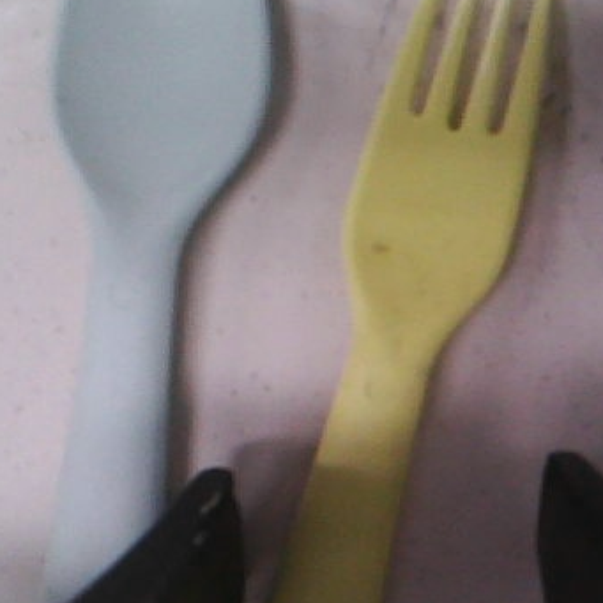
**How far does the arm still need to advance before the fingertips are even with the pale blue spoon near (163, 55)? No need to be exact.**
Approx. 4 centimeters.

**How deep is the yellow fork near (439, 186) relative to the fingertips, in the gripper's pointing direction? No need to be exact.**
Roughly 3 centimeters.

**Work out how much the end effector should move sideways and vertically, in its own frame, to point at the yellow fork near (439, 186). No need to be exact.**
1 centimeter right and 4 centimeters up.

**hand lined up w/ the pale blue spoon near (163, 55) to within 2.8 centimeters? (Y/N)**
N

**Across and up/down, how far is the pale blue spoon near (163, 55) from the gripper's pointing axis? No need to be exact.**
4 centimeters left and 6 centimeters up.

